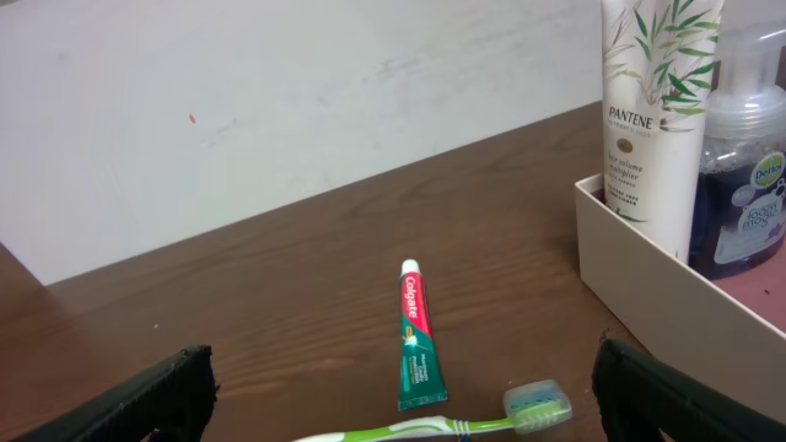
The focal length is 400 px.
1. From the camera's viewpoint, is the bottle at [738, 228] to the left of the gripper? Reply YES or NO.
NO
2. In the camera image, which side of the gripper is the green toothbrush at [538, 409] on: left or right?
right
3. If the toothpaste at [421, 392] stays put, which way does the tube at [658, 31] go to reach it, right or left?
left
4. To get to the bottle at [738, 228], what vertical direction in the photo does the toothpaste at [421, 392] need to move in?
up
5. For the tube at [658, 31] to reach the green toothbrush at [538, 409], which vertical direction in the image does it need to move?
down
